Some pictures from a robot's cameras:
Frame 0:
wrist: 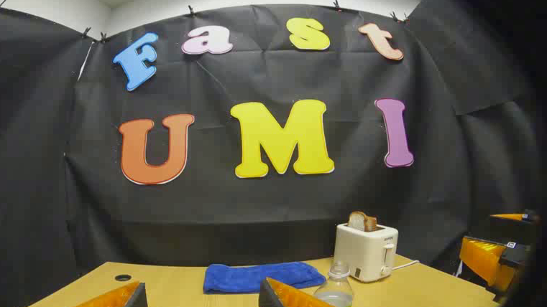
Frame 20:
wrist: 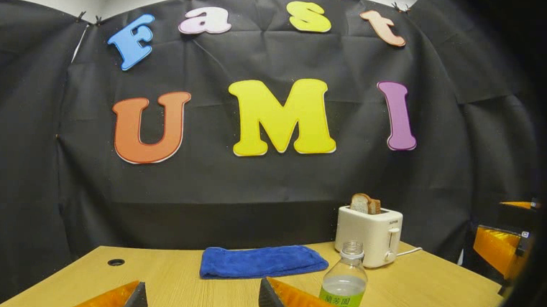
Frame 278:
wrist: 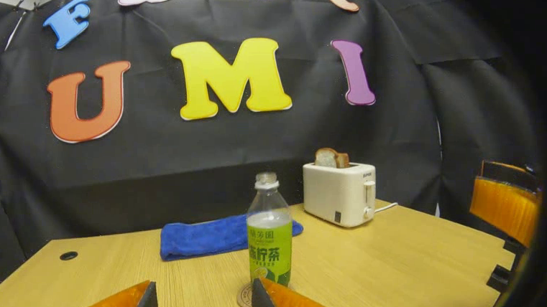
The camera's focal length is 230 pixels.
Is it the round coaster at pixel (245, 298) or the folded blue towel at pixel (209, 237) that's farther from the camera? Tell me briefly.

I think the folded blue towel.

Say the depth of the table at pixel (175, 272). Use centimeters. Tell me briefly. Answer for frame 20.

The camera is 47.2 centimetres from the table at pixel (175, 272).

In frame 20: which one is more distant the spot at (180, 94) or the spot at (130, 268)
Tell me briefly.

The farther one is the spot at (180, 94).

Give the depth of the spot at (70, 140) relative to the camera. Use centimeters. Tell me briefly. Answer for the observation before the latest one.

The camera is 64.9 centimetres from the spot at (70, 140).

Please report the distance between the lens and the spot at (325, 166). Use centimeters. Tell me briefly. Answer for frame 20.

75.1 centimetres or so.

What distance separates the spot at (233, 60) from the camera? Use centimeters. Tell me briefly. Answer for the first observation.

88.3 centimetres, roughly.

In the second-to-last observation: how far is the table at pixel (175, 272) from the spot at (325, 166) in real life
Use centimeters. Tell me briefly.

It comes to 58.5 centimetres.

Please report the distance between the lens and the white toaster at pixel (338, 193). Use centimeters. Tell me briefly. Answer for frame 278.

I'd say 53.0 centimetres.

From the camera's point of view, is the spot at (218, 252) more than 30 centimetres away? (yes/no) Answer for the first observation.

Yes

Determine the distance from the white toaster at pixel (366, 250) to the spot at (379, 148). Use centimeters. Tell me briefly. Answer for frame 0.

roughly 44.9 centimetres

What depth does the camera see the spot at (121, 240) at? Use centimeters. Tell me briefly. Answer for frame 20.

Approximately 63.6 centimetres.

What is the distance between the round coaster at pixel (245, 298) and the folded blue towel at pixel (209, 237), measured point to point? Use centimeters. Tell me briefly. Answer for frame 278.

They're about 24.0 centimetres apart.

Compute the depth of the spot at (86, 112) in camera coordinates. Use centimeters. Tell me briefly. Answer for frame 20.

About 69.1 centimetres from the camera.

